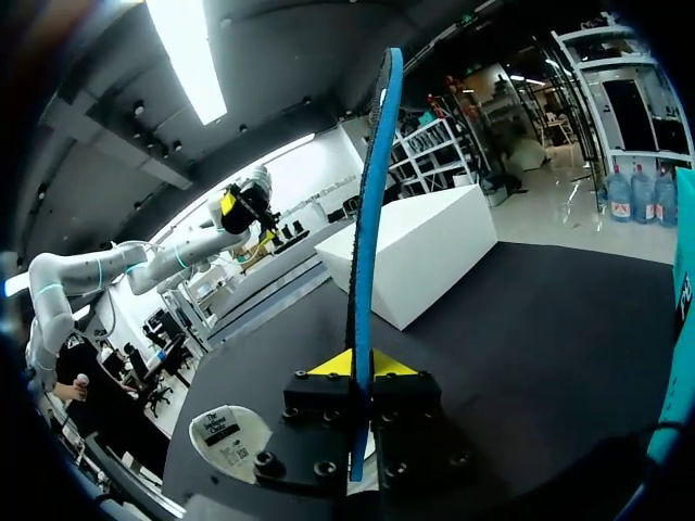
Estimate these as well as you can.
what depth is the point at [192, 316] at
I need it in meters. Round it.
1.60
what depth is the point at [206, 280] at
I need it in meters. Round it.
3.94
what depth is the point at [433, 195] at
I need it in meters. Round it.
0.51
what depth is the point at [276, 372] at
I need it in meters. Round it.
0.44
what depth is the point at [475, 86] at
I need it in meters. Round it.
3.49
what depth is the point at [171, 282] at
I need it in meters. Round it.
1.32
